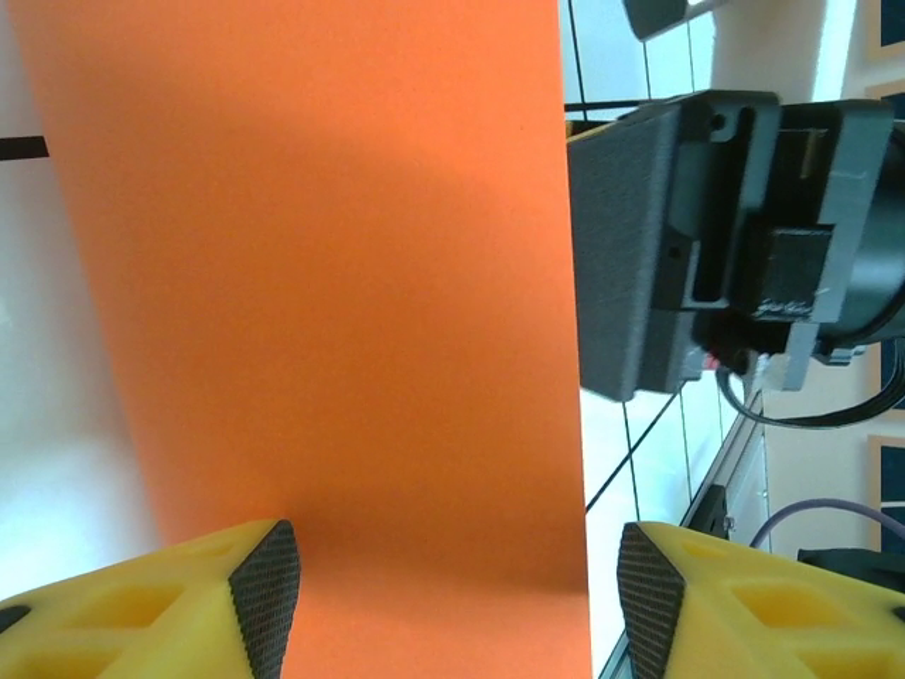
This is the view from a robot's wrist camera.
1. Give the sideways, vertical and forward/back distances from the fingertips to the orange sheet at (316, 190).
(a) 0.8 inches to the right / 2.2 inches up / 0.4 inches forward
(b) 0.8 inches to the left / 2.2 inches up / 0.4 inches forward
(c) 0.8 inches to the left / 2.2 inches down / 0.4 inches forward
(d) 0.8 inches to the right / 2.2 inches down / 0.4 inches forward
b
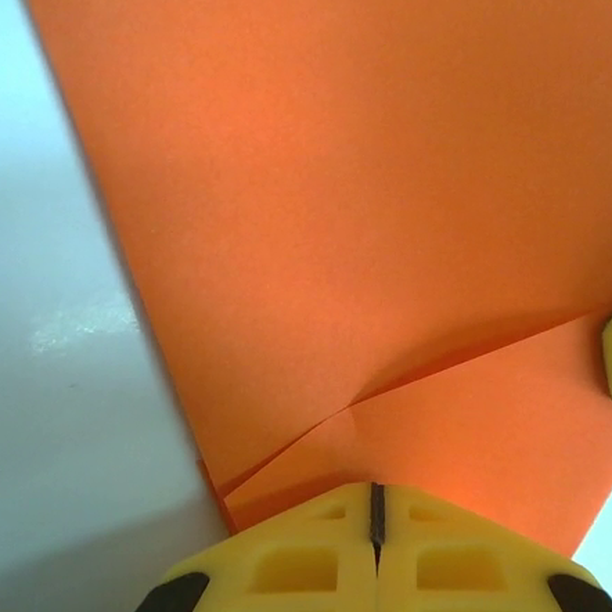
2. Give the sideways, vertical and forward/back distances from the fingertips to the orange paper at (370, 182).
(a) 0.1 inches to the left / 2.0 inches down / 0.9 inches forward
(b) 0.1 inches to the left / 2.0 inches up / 0.9 inches forward
b
